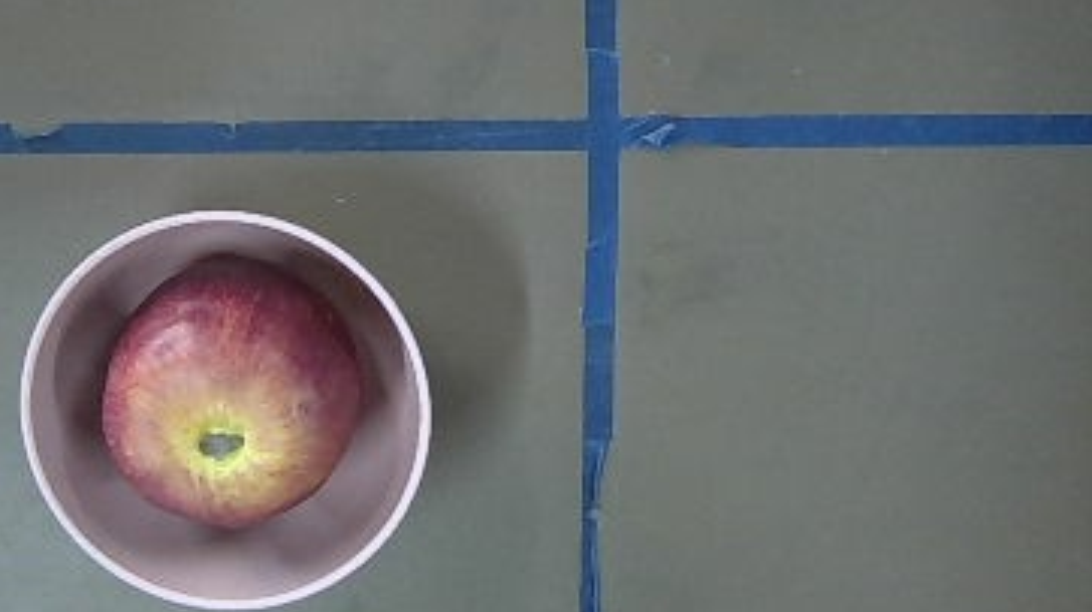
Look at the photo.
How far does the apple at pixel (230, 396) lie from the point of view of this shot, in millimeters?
389 mm

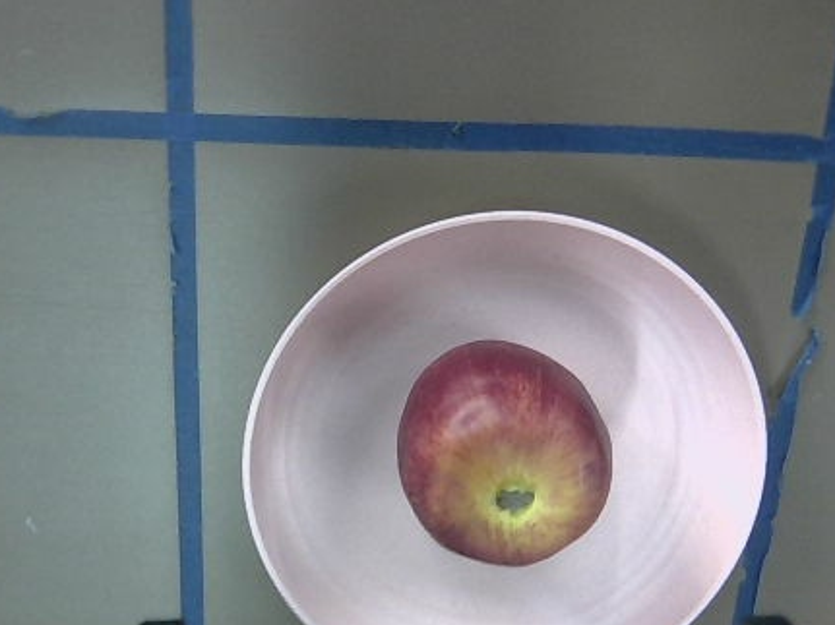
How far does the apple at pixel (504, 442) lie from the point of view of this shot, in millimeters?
284 mm

